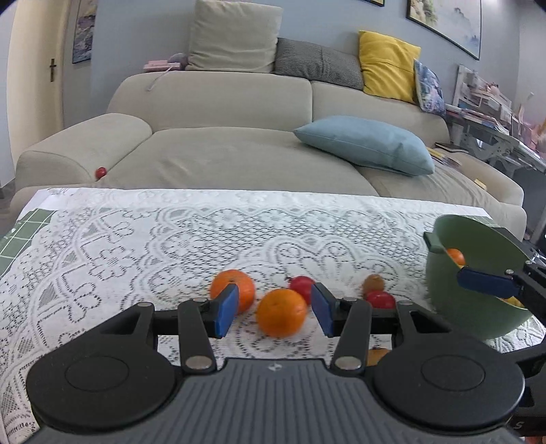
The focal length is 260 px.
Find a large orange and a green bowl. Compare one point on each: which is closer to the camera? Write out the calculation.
Large orange: pixel (281, 312), depth ≈ 20.8 cm
Green bowl: pixel (480, 315), depth ≈ 18.5 cm
Depths: 18.5 < 20.8
Answer: green bowl
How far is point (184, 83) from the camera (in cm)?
98.9
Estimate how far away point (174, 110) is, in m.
1.01
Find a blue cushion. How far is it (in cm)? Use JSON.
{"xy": [364, 142], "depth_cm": 70.1}
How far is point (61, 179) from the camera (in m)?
0.48
